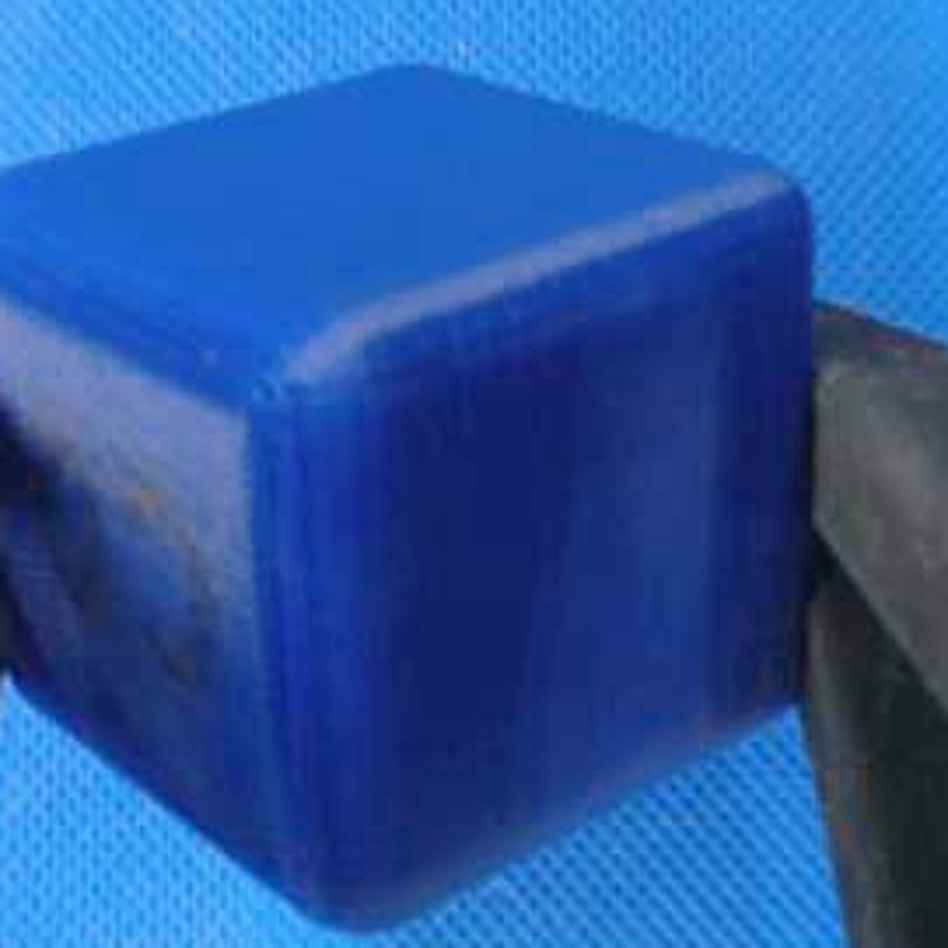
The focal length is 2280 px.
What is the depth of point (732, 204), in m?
0.128
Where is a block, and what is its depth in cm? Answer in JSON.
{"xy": [393, 470], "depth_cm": 11.4}
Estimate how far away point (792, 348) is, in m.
0.130
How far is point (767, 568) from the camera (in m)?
0.132
